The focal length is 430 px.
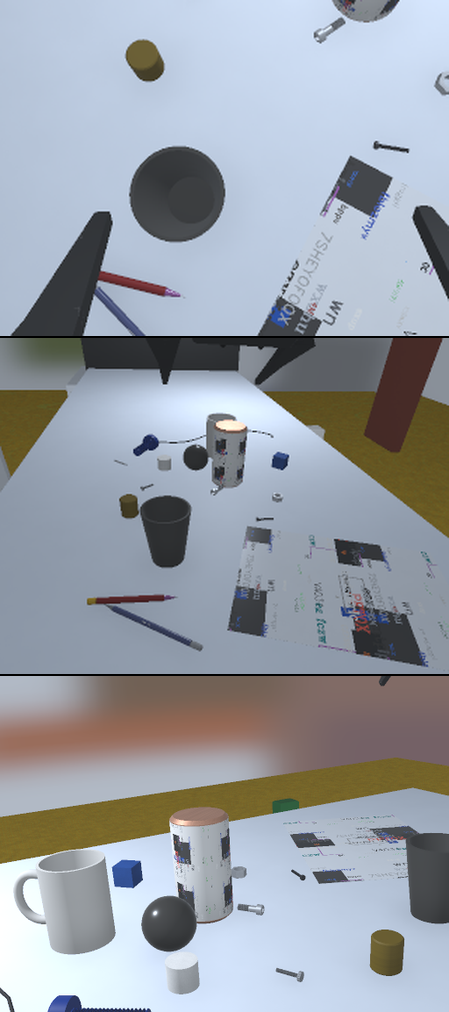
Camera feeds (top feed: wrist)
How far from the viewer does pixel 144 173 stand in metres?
0.32

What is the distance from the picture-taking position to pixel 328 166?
391 millimetres

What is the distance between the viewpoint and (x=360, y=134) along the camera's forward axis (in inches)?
15.48

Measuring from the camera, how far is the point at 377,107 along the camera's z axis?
0.40m

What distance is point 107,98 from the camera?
409mm

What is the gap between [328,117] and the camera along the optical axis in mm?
397
